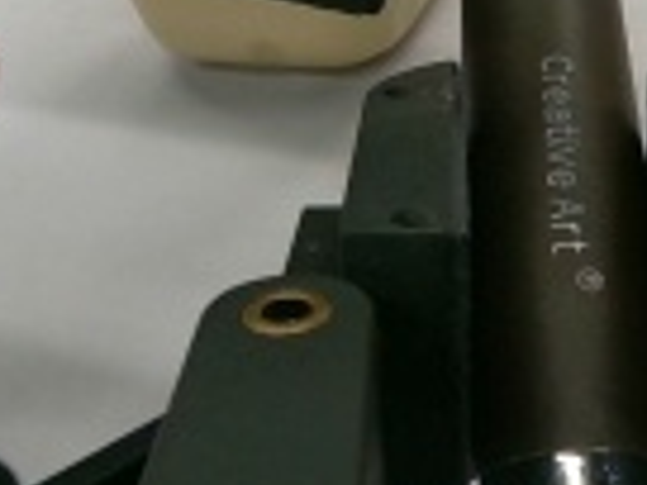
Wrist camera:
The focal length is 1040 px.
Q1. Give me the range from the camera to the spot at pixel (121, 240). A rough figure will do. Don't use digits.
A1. Twenty-six centimetres

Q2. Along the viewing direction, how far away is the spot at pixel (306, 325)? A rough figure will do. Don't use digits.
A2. Seven centimetres

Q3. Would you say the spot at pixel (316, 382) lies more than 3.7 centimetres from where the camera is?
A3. Yep

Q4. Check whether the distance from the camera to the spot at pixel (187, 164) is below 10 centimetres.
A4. Nope

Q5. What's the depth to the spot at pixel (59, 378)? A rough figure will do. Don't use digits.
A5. Twenty-four centimetres

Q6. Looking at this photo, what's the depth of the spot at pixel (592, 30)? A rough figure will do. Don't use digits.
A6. Ten centimetres

